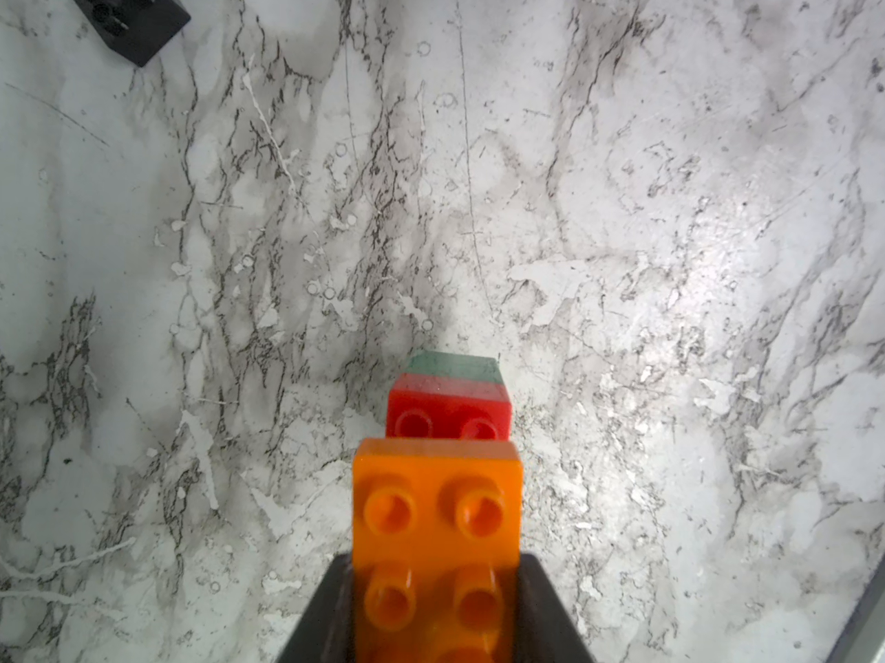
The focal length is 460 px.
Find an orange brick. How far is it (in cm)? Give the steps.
Location: (436, 491)
Opposite edges: (356, 578), (514, 580)
Size in the image = √((514 − 356)² + (580 − 578)²) = 158 px
True size ≈ 2.8 cm
Distance from the camera = focal length × true size ÷ size in the image = 460 × 2.8 ÷ 158 = 8.2 cm
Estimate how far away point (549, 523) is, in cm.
20.5
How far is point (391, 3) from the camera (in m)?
0.179
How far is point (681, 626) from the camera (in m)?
0.209
